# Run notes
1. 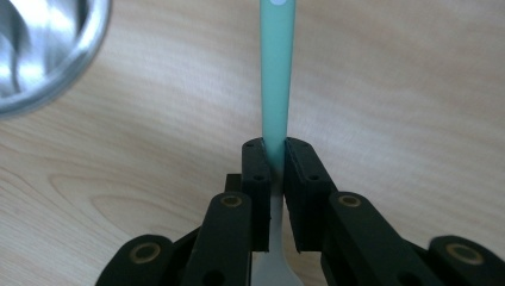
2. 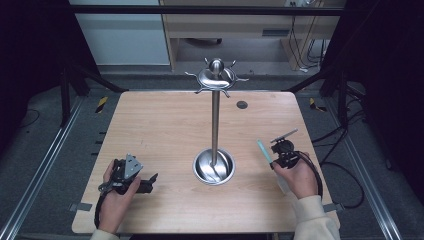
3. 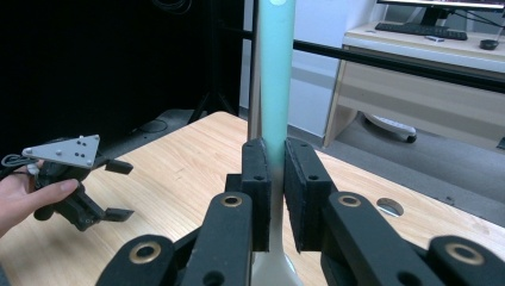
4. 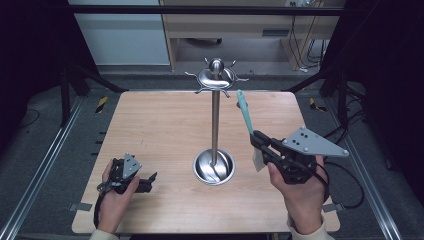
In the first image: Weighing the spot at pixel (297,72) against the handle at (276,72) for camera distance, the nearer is the handle at (276,72).
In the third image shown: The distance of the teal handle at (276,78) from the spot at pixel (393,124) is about 203 centimeters.
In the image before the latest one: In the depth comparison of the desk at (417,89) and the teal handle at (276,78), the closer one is the teal handle.
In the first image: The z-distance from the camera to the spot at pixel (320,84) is 15 centimeters.
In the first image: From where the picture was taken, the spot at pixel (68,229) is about 15 centimeters away.
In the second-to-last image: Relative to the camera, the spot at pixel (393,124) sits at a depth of 184 centimeters.
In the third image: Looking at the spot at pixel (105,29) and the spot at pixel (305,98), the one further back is the spot at pixel (305,98).
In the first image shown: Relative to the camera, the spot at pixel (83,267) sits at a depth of 15 centimeters.
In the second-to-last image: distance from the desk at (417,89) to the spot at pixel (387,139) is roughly 67 centimeters
